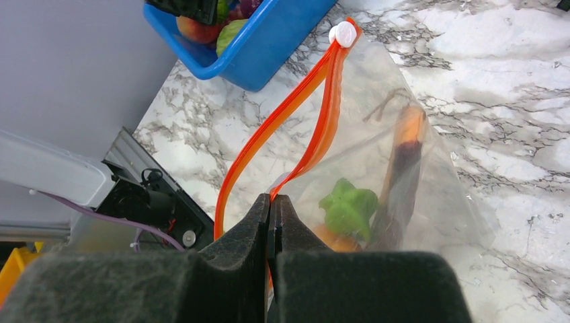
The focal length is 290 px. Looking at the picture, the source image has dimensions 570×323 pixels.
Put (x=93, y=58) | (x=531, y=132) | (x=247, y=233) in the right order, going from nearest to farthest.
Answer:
(x=247, y=233) < (x=531, y=132) < (x=93, y=58)

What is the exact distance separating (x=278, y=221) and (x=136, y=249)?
572 mm

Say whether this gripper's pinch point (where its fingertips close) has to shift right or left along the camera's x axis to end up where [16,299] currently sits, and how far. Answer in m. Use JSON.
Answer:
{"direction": "left", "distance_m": 0.022}

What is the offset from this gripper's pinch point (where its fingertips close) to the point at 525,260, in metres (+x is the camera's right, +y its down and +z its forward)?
(0.249, 0.080, 0.143)

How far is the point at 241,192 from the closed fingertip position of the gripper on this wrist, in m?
0.35

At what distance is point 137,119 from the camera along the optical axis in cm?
73.2

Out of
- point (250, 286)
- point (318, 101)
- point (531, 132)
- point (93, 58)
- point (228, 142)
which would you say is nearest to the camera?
point (250, 286)

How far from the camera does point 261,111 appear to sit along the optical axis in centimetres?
51.5

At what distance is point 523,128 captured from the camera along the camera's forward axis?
1.056 feet

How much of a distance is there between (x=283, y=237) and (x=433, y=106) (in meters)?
0.36

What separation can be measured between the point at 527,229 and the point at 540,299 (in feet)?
0.22

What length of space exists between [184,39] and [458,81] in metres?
0.44

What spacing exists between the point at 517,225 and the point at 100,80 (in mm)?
768

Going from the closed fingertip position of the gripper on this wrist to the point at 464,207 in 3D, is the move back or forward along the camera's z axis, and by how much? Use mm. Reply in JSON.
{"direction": "forward", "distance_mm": 177}

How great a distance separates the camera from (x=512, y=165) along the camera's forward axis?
31.7 cm

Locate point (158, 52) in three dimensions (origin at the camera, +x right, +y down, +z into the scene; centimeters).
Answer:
(-30.2, -26.2, 68.2)

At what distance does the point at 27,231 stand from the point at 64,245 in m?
0.09

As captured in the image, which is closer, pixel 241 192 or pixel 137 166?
pixel 241 192

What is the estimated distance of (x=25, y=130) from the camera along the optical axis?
0.58 metres

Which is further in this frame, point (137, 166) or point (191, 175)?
point (137, 166)

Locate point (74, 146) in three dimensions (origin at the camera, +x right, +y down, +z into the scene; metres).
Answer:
(-0.486, -0.039, 0.661)

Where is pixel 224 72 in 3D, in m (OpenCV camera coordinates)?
(-0.095, -0.138, 0.439)

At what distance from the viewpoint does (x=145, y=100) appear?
719mm

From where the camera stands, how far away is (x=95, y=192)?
40.8cm

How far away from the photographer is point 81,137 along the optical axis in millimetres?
668

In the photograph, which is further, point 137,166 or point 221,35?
point 137,166

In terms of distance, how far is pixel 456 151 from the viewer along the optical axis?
348 mm
